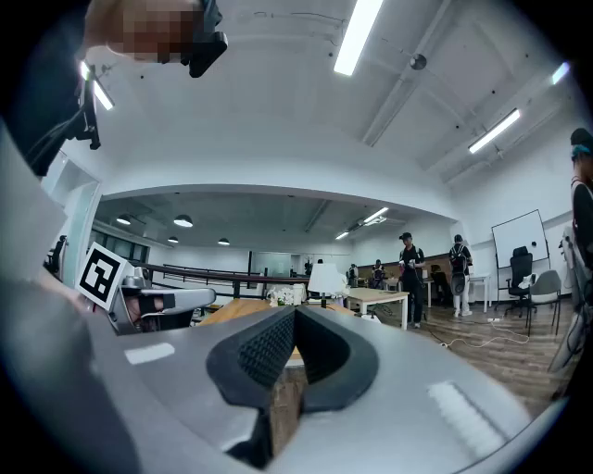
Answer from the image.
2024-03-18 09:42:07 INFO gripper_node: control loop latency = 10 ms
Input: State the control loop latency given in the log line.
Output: The control loop latency is 10 ms.
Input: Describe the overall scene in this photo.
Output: A wide-angle view shows a gripper with dark, textured jaws in the foreground of a large indoor room with white walls and long ceiling lights. Several people in dark tops stand further back near tables, and there are chairs and a whiteboard on the right. A black-and-white square marker is visible on the left.
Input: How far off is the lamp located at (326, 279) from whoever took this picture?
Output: 0.77 m or so.
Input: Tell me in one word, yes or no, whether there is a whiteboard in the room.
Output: Yes
